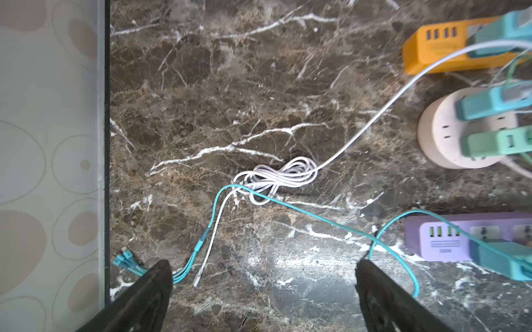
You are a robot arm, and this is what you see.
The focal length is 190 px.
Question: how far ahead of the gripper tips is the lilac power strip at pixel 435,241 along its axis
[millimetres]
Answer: The gripper's remaining advance to be level with the lilac power strip at pixel 435,241 is 113 mm.

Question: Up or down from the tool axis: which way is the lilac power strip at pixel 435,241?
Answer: To aim directly at the lilac power strip at pixel 435,241, the end effector must shift, in its own frame, down.

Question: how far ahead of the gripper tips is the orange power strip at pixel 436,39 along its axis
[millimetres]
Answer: The gripper's remaining advance to be level with the orange power strip at pixel 436,39 is 229 mm.

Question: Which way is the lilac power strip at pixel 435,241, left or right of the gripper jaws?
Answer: From the hand's current position, the lilac power strip at pixel 435,241 is to the right.

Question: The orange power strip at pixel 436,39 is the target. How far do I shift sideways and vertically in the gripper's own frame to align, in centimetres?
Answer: The sideways and vertical offset from the gripper's axis to the orange power strip at pixel 436,39 is 23.6 cm to the right and 11.8 cm up.

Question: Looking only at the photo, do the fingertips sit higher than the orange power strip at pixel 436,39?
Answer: No.

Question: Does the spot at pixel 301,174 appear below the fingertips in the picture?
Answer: No.

